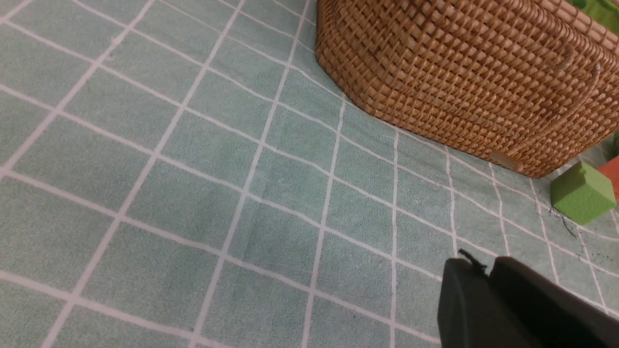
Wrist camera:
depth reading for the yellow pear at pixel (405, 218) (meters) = no yellow pear in view
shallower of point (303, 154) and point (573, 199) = point (303, 154)
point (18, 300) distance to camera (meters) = 0.151
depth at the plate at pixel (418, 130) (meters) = not found
